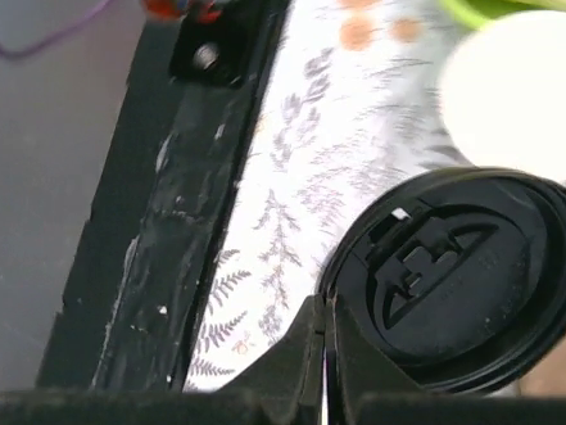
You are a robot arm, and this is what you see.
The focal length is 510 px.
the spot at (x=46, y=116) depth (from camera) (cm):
49.2
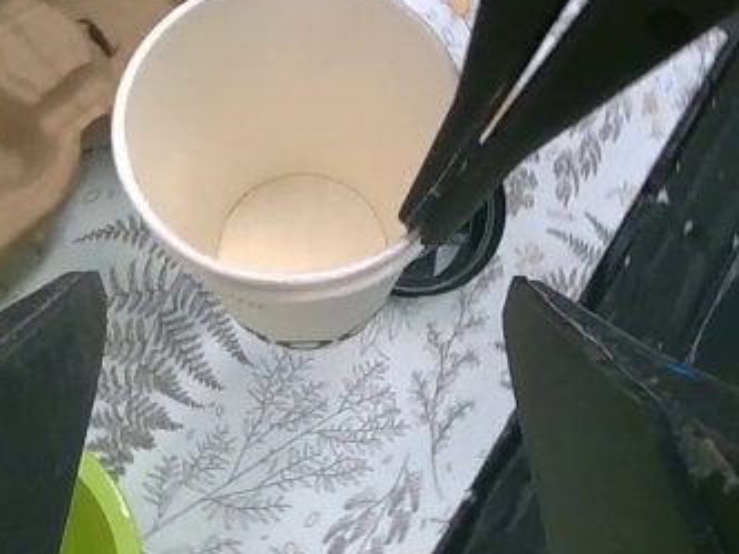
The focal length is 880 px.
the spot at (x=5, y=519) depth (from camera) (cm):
10.7
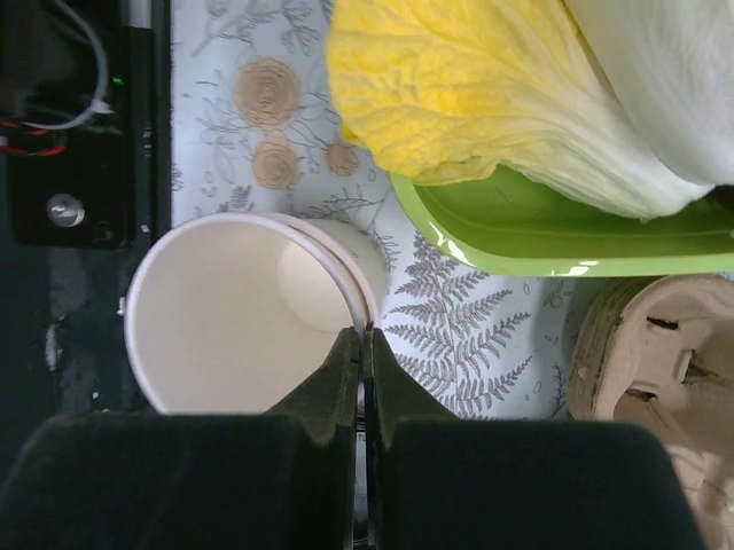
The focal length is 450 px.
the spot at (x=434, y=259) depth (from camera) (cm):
28.0
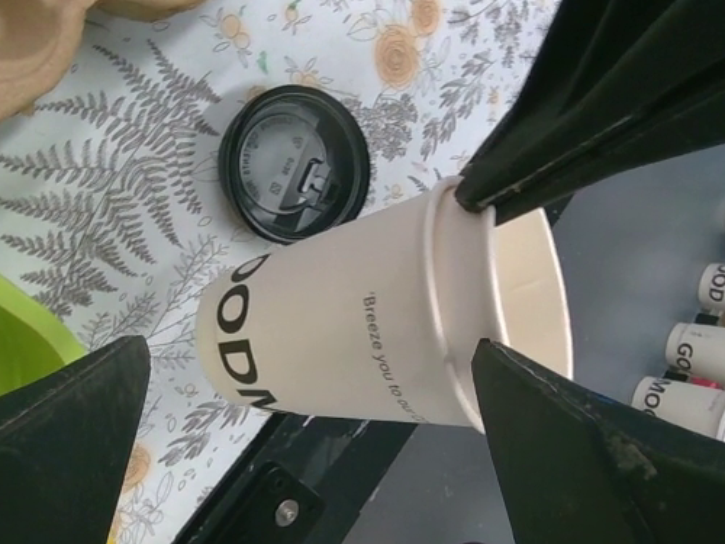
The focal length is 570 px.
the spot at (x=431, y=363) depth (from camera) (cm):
16.3
